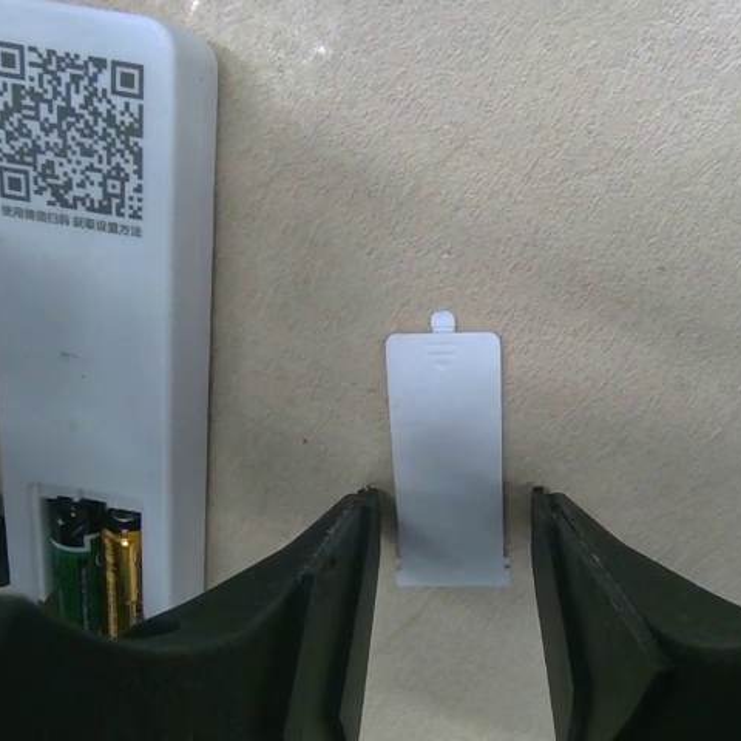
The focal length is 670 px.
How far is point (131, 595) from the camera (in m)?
0.14
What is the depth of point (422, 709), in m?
0.17
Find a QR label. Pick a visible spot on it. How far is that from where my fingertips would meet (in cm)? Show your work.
Where the fingertips would meet: at (456, 498), depth ≈ 14.8 cm
QR label: at (68, 122), depth ≈ 11.1 cm
Forward = object depth - fingertip depth = 11.1 - 14.8 = -3.7 cm
Right of the fingertips ≈ -6.4 cm
Down from the fingertips ≈ -6.9 cm
Distance = √(forward² + right² + down²) = √((-3.7)² + (-6.4)² + (-6.9)²) = 10.1 cm
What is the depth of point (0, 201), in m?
0.12
